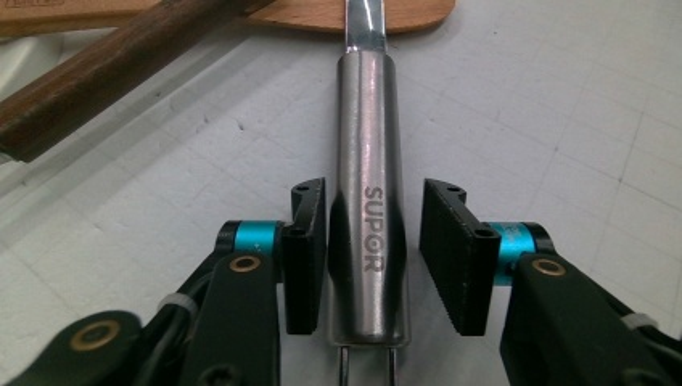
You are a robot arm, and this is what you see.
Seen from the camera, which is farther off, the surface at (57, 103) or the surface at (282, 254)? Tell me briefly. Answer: The surface at (57, 103) lies farther out.
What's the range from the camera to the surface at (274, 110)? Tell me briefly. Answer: Estimated at 13.6 cm.
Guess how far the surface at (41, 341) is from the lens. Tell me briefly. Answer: The depth is 9.4 cm.
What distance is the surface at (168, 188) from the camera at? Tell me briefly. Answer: I'd estimate 11.8 cm.
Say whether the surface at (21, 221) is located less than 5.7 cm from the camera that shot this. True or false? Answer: False
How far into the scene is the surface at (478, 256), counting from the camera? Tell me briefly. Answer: It's 6.9 cm away.
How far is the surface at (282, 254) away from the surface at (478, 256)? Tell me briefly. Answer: Estimated: 3.9 cm.
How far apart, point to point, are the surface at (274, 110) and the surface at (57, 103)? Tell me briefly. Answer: approx 6.9 cm
